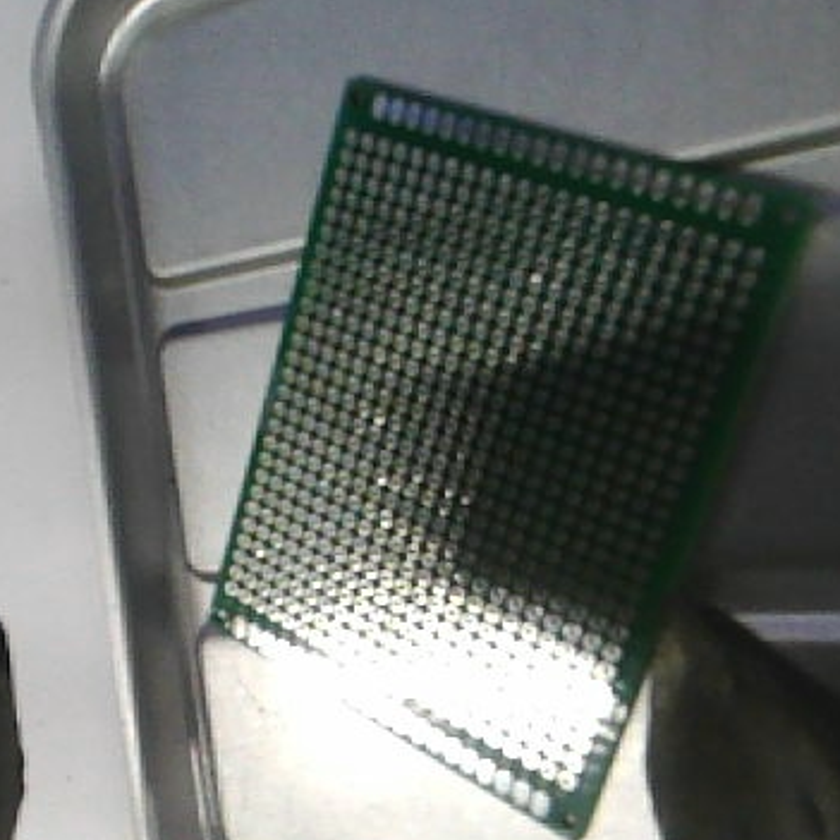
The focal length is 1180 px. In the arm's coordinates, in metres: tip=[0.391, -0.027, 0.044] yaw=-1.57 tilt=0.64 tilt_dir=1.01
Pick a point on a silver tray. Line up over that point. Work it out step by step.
Silver tray: pixel (89, 317)
Going straight down, the gripper lands at: (488, 631)
Error right in the image: about -0.061 m
Error up in the image: about 0.041 m
Image right, in the arm's axes = (cos(yaw), sin(yaw)) = (cos(-1.57), sin(-1.57)) = (0.001, -1.000)
Image up, in the arm's axes = (-sin(yaw), cos(yaw)) = (1.000, 0.001)
Move = error right * image right + error up * image up = -0.061 * (0.001, -1.000) + 0.041 * (1.000, 0.001) = (0.041, 0.061) m
Goal = tip + move = (0.391, -0.027) + (0.041, 0.061) = (0.432, 0.034) m
Length of the move = sqrt(0.041^2 + 0.061^2) = 0.073 m
Lined up already (within 0.02 m)? 0.073 >= 0.02, so no
